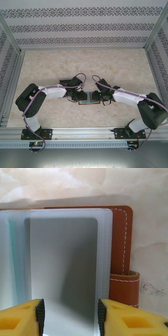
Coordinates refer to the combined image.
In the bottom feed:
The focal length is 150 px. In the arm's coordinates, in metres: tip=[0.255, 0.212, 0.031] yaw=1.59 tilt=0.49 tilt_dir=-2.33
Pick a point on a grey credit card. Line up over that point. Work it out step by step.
Grey credit card: at (62, 262)
Spot straight below the gripper: (75, 301)
Gap right in the picture: about -0.009 m
Gap up in the picture: about 0.025 m
Picture right, in the arm's axes = (cos(yaw), sin(yaw)) = (cos(1.59), sin(1.59)) = (-0.019, 1.000)
Picture up, in the arm's axes = (-sin(yaw), cos(yaw)) = (-1.000, -0.019)
Move = gap right * picture right + gap up * picture up = -0.009 * (-0.019, 1.000) + 0.025 * (-1.000, -0.019) = (-0.025, -0.009) m
Target = tip + move = (0.255, 0.212) + (-0.025, -0.009) = (0.230, 0.203) m
Distance to move = sqrt((-0.025)^2 + (-0.009)^2) = 0.027 m
Lined up before the move (within 0.02 m)? 0.027 >= 0.02, so no
